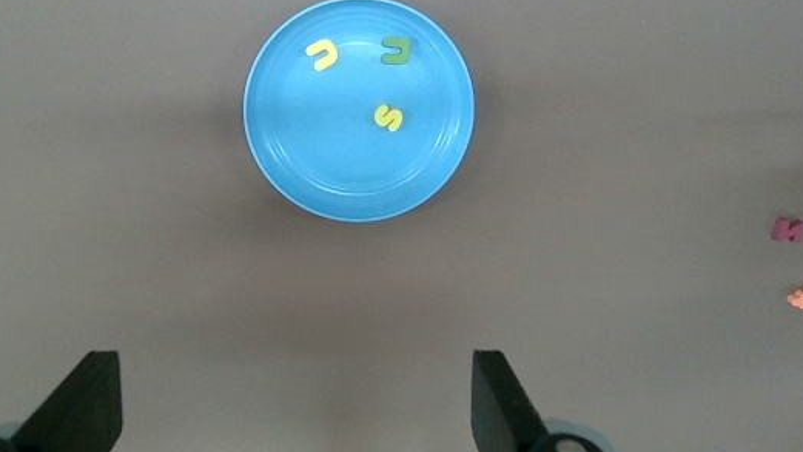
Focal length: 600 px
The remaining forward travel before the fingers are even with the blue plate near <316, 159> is 379 millimetres.
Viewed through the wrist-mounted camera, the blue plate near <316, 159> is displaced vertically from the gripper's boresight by 10 millimetres up.
